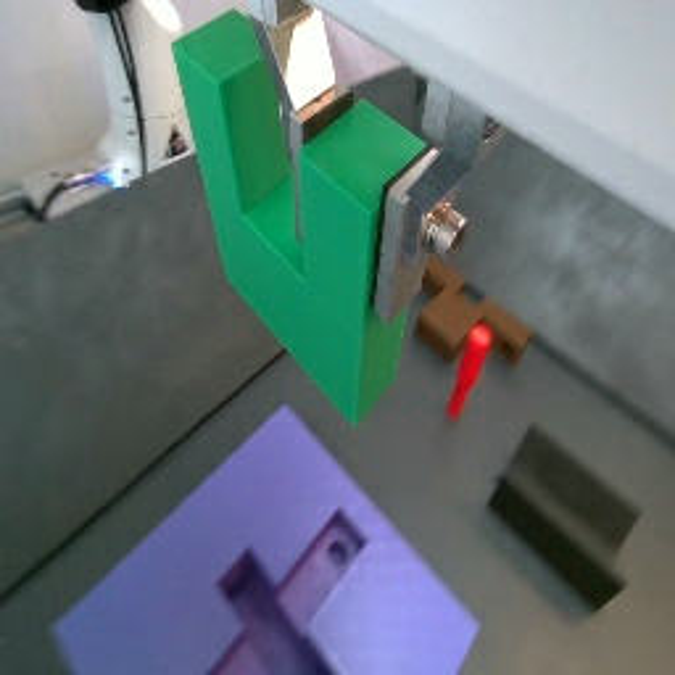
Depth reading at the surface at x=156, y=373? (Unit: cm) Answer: 43.6 cm
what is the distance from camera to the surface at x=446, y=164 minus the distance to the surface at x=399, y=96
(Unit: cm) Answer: -56.0 cm
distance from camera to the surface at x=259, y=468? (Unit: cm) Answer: 38.4 cm
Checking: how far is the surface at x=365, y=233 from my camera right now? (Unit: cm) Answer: 12.1 cm
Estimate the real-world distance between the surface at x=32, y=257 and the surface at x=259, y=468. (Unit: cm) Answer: 25.1 cm
